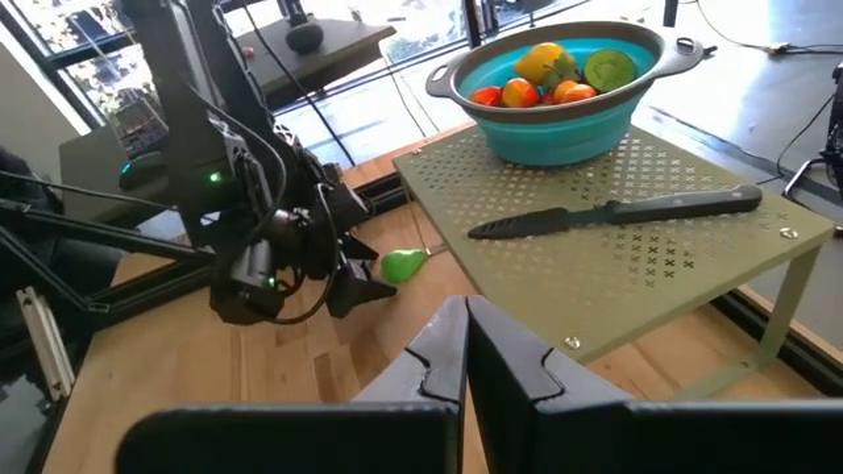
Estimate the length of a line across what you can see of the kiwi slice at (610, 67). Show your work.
Actual size ≈ 4.8 cm
Edges: (586, 80), (630, 58)
Size in the image = √((630 - 586)² + (80 - 58)²) = 49 px
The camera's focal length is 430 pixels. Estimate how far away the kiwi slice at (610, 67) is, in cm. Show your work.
Distance from the camera = focal length × actual size / size in the image = 430 × 4.8 / 49 = 42.1 cm
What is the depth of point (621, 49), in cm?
42.1
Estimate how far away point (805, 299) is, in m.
1.301
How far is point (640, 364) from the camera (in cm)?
40.0
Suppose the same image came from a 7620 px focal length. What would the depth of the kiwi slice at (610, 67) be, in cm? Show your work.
Distance from the camera = focal length × actual size / size in the image = 7620 × 4.8 / 49 = 746.4 cm
